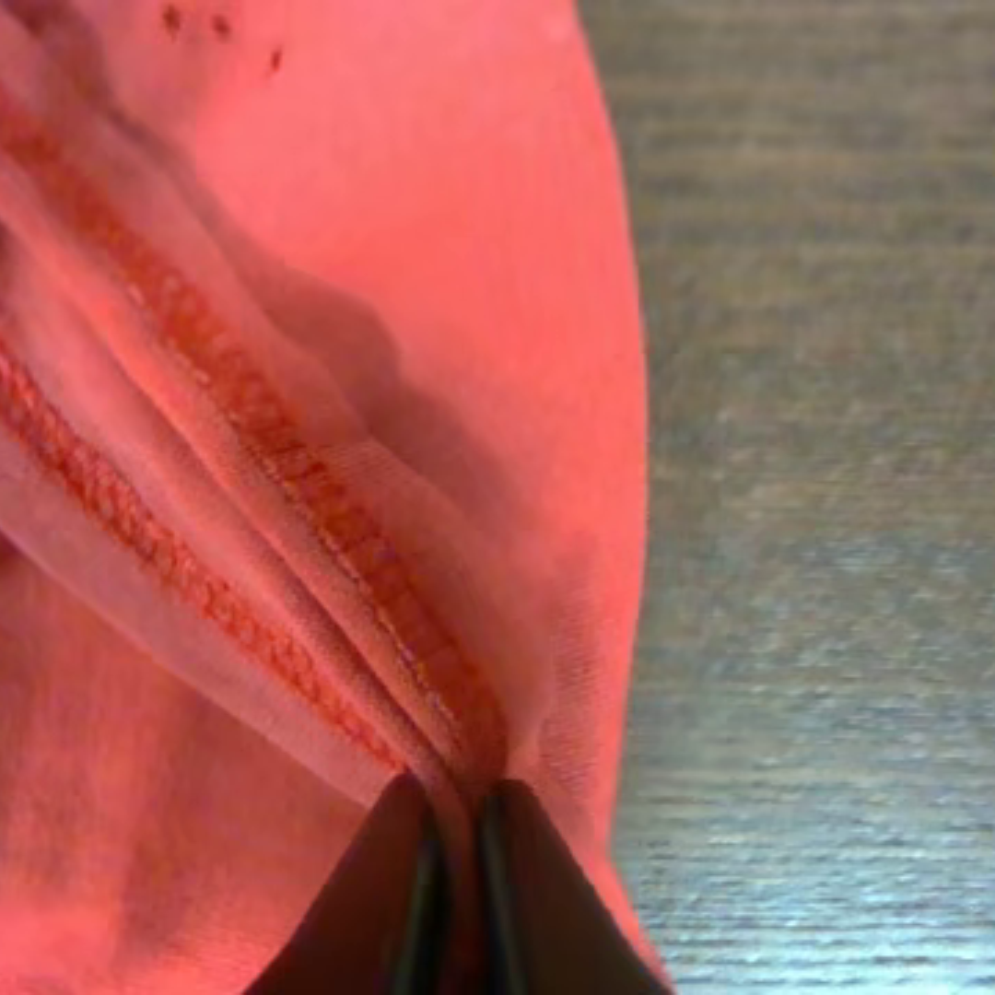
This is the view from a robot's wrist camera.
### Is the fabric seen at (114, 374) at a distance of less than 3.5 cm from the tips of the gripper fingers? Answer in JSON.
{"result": false}

